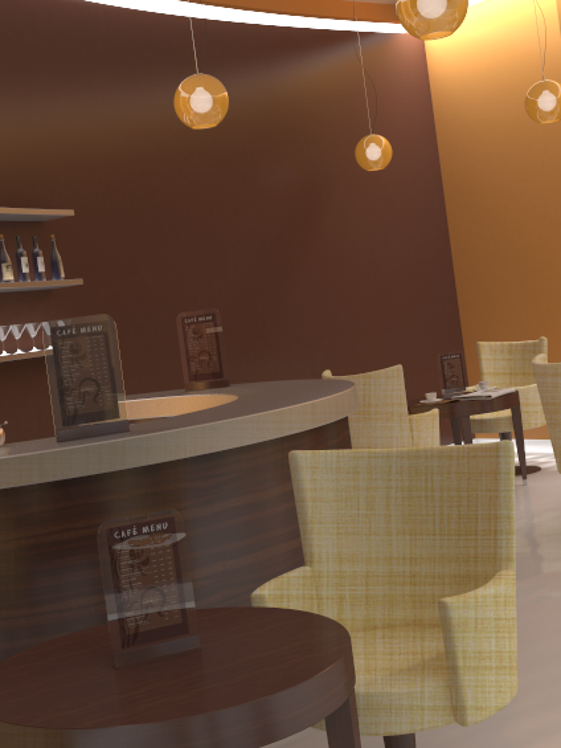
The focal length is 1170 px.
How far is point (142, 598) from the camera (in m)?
2.698
